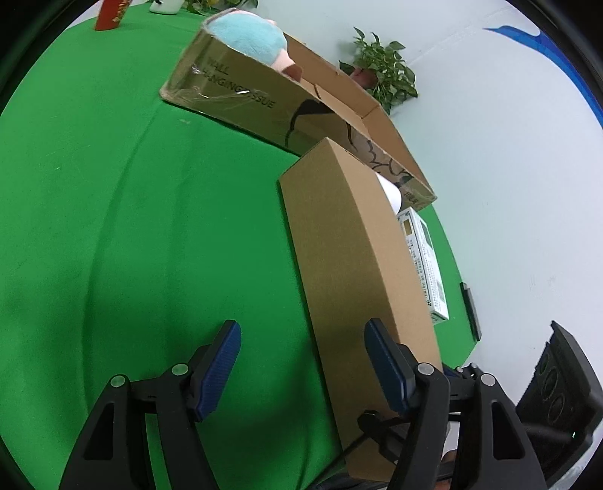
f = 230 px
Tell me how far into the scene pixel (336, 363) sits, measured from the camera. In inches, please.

Around 5.8 in.

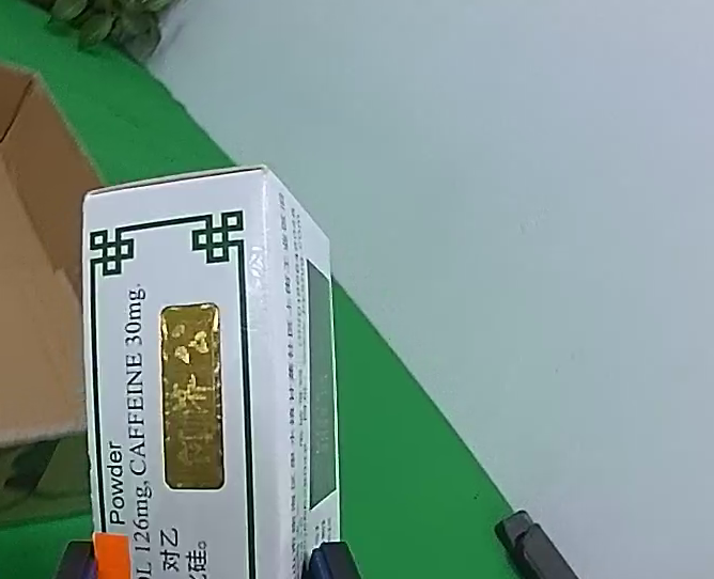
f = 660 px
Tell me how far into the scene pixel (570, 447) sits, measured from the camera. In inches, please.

Around 29.0 in.

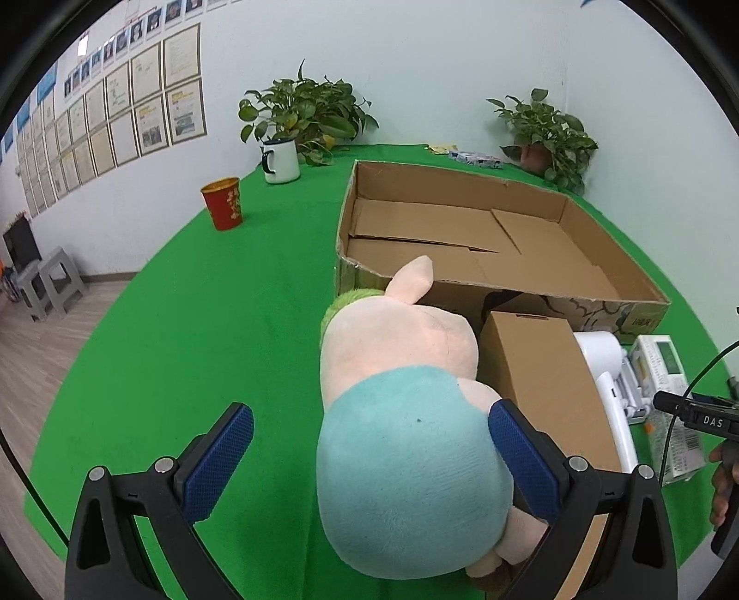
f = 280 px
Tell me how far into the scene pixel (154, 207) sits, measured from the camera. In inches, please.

Around 58.3 in.

